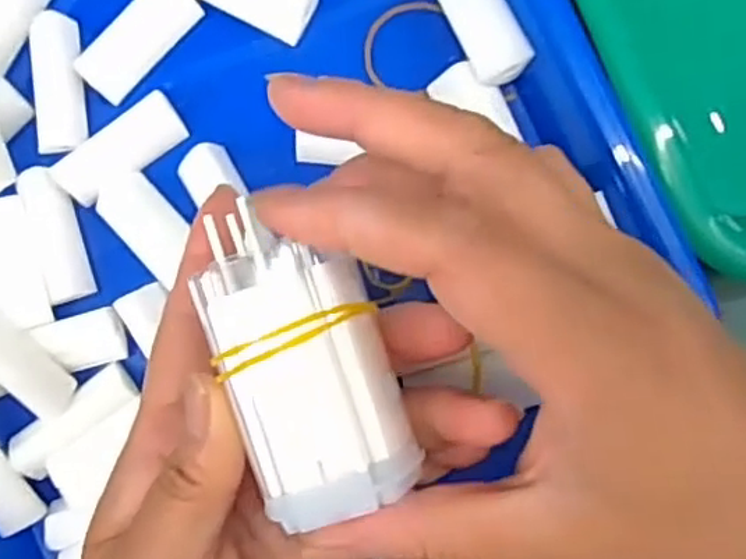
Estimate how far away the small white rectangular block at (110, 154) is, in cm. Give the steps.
Edge pixels: (65, 190), (175, 110)
Actual span ≈ 4.6 cm
Span in pixels = √((175 - 65)² + (190 - 110)²) = 136 px
Focal length ≈ 810 px
Depth = focal length · actual span / span in pixels = 810 · 4.6 / 136 = 27.4 cm
